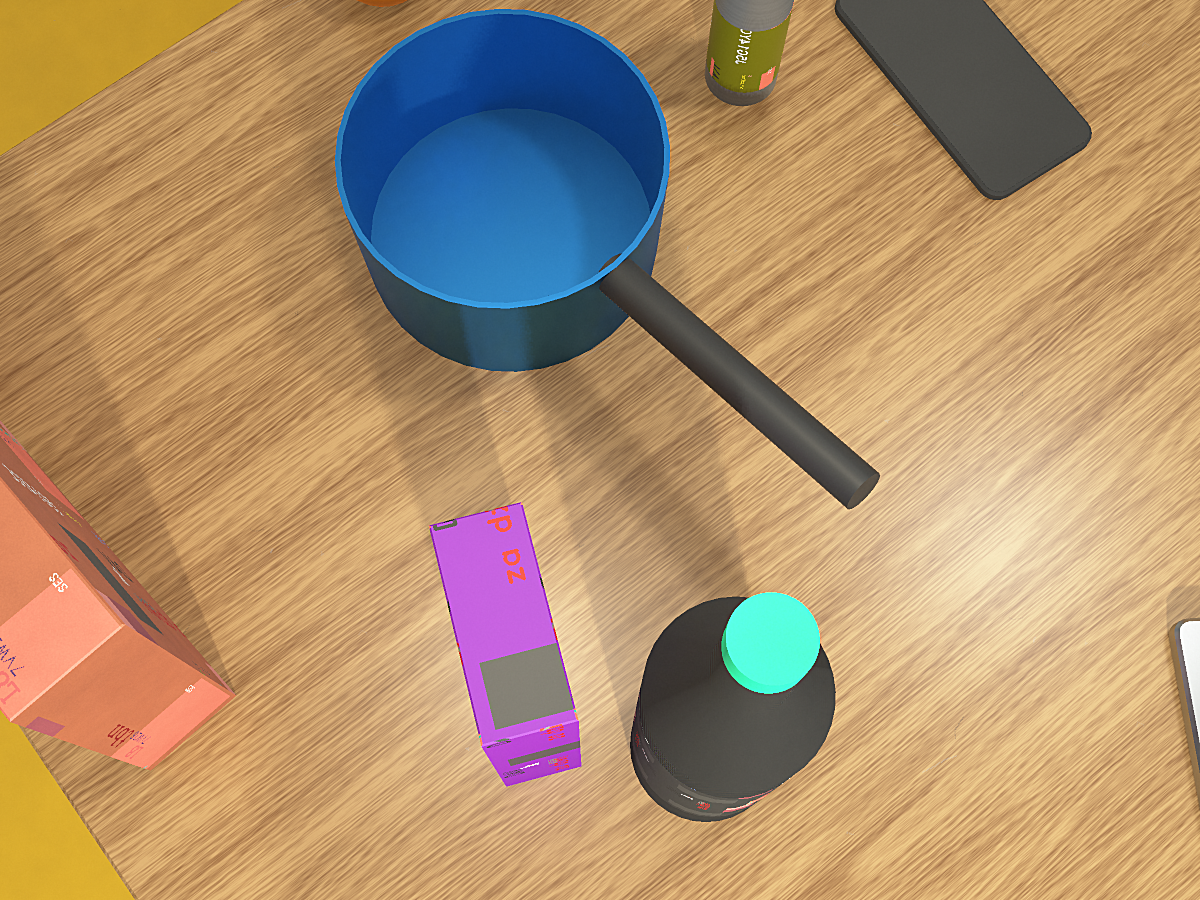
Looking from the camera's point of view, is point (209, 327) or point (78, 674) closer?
point (78, 674)

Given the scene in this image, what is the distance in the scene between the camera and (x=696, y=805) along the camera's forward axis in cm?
66.6

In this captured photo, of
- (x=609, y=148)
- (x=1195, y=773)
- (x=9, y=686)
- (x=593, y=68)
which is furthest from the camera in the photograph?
(x=609, y=148)

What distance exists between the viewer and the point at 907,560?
792 mm

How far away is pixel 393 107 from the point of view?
81.2 centimetres

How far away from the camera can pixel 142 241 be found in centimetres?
84.6

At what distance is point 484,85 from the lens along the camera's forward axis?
843 millimetres

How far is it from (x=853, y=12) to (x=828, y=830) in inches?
18.53

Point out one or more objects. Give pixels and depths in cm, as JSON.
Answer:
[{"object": "pot", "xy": [535, 210], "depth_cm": 84.8}, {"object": "box", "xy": [507, 644], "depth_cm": 59.5}]

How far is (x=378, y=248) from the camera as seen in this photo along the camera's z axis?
841 mm

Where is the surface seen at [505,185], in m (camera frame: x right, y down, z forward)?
(-0.054, -0.151, 0.853)

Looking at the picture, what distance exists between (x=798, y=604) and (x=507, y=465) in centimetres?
35.0

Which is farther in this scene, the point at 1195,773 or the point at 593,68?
the point at 593,68

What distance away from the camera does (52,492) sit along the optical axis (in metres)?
0.751

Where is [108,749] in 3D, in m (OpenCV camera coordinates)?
(-0.225, 0.137, 0.683)

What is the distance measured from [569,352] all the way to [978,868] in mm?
340

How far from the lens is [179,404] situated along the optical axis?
2.678 feet

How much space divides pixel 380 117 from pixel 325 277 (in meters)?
0.096
